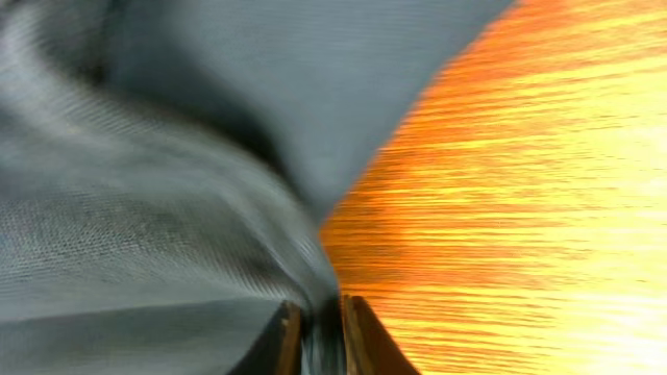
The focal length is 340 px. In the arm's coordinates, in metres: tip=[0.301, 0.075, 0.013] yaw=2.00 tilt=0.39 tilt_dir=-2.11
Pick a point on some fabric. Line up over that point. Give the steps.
Fabric: pixel (202, 113)
Spot straight below the gripper: (346, 276)
Gap right in the picture ≈ -0.055 m
Gap up in the picture ≈ 0.058 m
Picture right, in the arm's axes = (cos(yaw), sin(yaw)) = (cos(2.00), sin(2.00)) = (-0.416, 0.909)
Picture up, in the arm's axes = (-sin(yaw), cos(yaw)) = (-0.909, -0.416)
Move = gap right * picture right + gap up * picture up = -0.055 * (-0.416, 0.909) + 0.058 * (-0.909, -0.416) = (-0.030, -0.074) m
Goal = tip + move = (0.301, 0.075) + (-0.030, -0.074) = (0.271, 0.001) m
Length of the move = sqrt((-0.030)^2 + (-0.074)^2) = 0.080 m
Lined up to begin with (within 0.02 m)? 0.080 >= 0.02, so no
